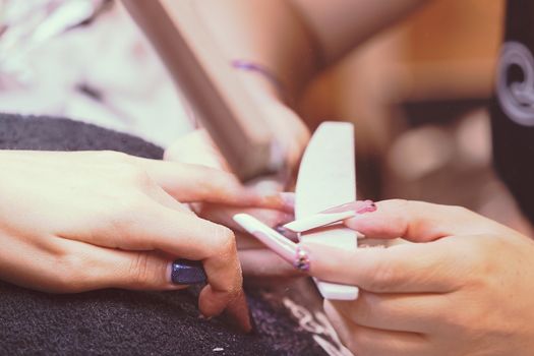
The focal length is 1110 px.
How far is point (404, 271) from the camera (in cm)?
41.3
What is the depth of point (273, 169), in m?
0.47
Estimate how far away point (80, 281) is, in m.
0.42
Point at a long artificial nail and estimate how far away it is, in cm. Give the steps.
Pixel: (332, 216)
Edges: (285, 227), (374, 203)
Size in the image = √((374 - 285)² + (227 - 203)²) = 92 px
Real size ≈ 3.5 cm
Distance = focal length × real size / size in the image = 1110 × 3.5 / 92 = 42.2 cm
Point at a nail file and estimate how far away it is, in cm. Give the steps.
Pixel: (328, 193)
Edges: (325, 122), (334, 299)
Size in the image = √((334 - 325)² + (299 - 122)²) = 177 px
Real size ≈ 7.1 cm
Distance = focal length × real size / size in the image = 1110 × 7.1 / 177 = 44.5 cm
